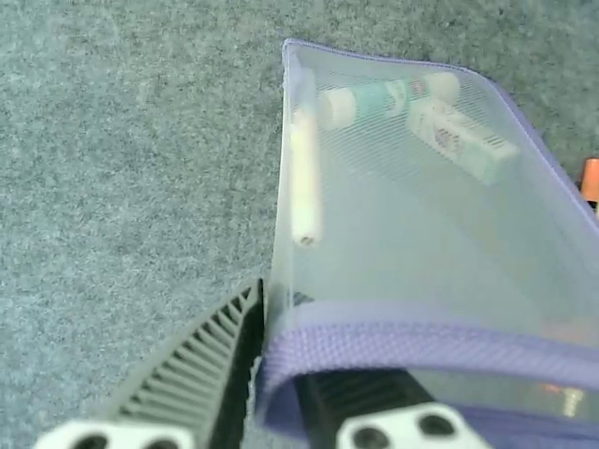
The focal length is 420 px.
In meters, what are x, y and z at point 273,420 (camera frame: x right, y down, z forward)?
(-0.006, 0.049, 0.107)

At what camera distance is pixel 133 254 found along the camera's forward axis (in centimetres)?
26.7

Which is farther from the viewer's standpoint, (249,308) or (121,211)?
(121,211)

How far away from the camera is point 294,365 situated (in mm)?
89

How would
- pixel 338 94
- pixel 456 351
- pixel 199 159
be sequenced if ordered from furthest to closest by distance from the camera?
pixel 199 159
pixel 338 94
pixel 456 351

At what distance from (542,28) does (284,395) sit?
0.269 m

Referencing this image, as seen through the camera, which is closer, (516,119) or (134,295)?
(516,119)

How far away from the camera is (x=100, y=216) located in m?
0.267

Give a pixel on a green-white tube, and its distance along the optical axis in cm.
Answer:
(383,99), 22.3 cm

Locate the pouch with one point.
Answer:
(420, 233)

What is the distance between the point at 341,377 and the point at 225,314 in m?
0.038

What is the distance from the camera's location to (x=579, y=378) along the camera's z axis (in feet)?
0.287

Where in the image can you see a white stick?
(306, 178)

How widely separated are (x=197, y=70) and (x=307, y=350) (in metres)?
0.221

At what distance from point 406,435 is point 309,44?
239 millimetres

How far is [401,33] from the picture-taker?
0.849 feet

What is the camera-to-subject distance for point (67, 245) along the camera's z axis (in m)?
0.267

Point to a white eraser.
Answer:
[463,140]

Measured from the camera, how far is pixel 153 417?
0.081 meters

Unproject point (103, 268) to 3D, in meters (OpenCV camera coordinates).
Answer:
(-0.122, 0.028, 0.267)

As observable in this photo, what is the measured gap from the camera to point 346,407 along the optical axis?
0.083 m
